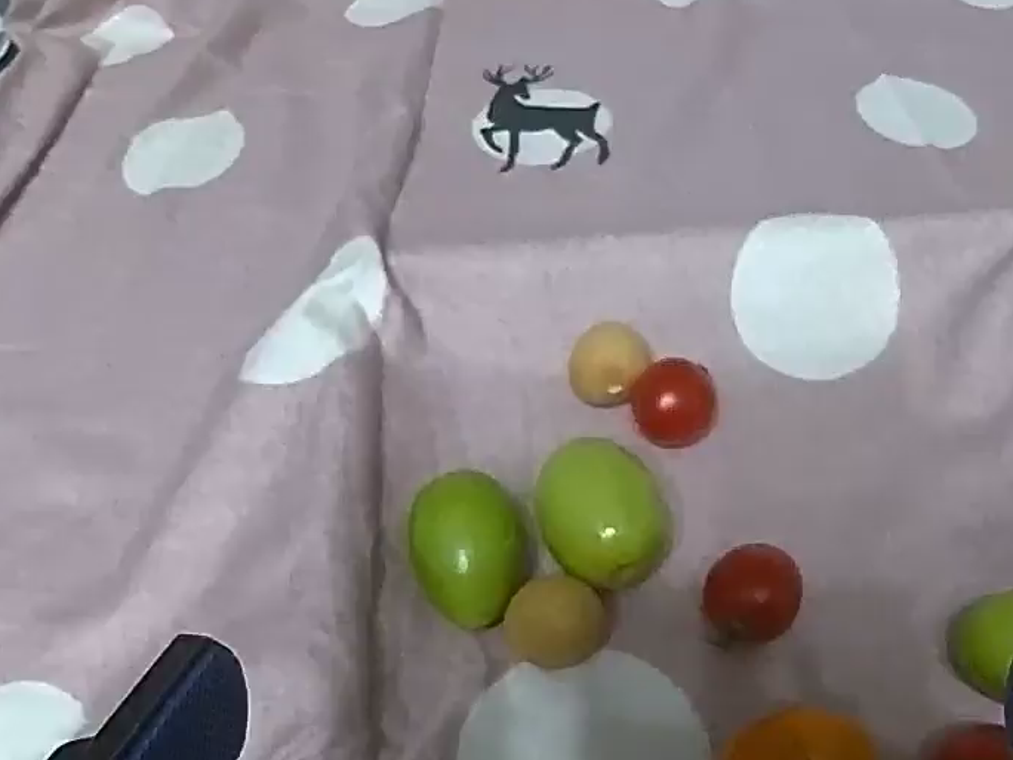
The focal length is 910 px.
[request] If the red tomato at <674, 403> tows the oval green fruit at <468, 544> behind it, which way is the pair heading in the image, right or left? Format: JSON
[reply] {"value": "right"}
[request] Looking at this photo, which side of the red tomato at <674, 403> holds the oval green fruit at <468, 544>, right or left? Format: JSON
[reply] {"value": "left"}
